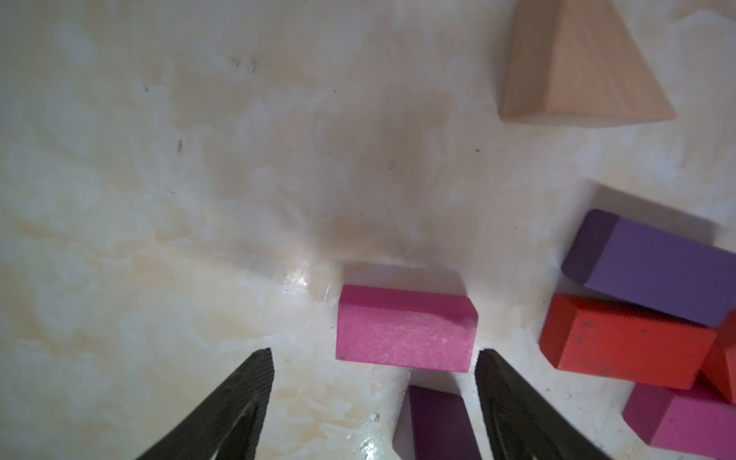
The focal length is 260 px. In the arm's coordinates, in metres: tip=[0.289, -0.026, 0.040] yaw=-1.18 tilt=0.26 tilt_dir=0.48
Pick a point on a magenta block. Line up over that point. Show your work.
Magenta block: at (397, 328)
Where the gripper would land: (370, 336)
Error right in the image: about 0.011 m
Error up in the image: about 0.004 m
Image right, in the arm's axes = (cos(yaw), sin(yaw)) = (cos(-1.18), sin(-1.18)) = (0.381, -0.925)
Image up, in the arm's axes = (-sin(yaw), cos(yaw)) = (0.925, 0.381)
Move = error right * image right + error up * image up = 0.011 * (0.381, -0.925) + 0.004 * (0.925, 0.381) = (0.008, -0.009) m
Target = tip + move = (0.289, -0.026) + (0.008, -0.009) = (0.297, -0.035) m
Length of the move = sqrt(0.008^2 + (-0.009)^2) = 0.012 m
Lined up already (within 0.02 m)? 0.012 < 0.02, so yes
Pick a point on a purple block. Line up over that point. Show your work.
Purple block: at (630, 261)
Where the gripper would land: (370, 336)
Error right in the image: about 0.104 m
Error up in the image: about 0.033 m
Image right, in the arm's axes = (cos(yaw), sin(yaw)) = (cos(-1.18), sin(-1.18)) = (0.381, -0.925)
Image up, in the arm's axes = (-sin(yaw), cos(yaw)) = (0.925, 0.381)
Move = error right * image right + error up * image up = 0.104 * (0.381, -0.925) + 0.033 * (0.925, 0.381) = (0.070, -0.084) m
Target = tip + move = (0.289, -0.026) + (0.070, -0.084) = (0.359, -0.110) m
Length of the move = sqrt(0.070^2 + (-0.084)^2) = 0.109 m
Lined up already (within 0.02 m)? 0.109 >= 0.02, so no
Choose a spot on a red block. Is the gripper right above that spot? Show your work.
Red block: at (602, 337)
Where the gripper would land: (370, 336)
Error right in the image: about 0.100 m
Error up in the image: about 0.000 m
Image right, in the arm's axes = (cos(yaw), sin(yaw)) = (cos(-1.18), sin(-1.18)) = (0.381, -0.925)
Image up, in the arm's axes = (-sin(yaw), cos(yaw)) = (0.925, 0.381)
Move = error right * image right + error up * image up = 0.100 * (0.381, -0.925) + 0.000 * (0.925, 0.381) = (0.038, -0.093) m
Target = tip + move = (0.289, -0.026) + (0.038, -0.093) = (0.327, -0.119) m
Length of the move = sqrt(0.038^2 + (-0.093)^2) = 0.100 m
Lined up (within 0.02 m)? 0.100 >= 0.02, so no
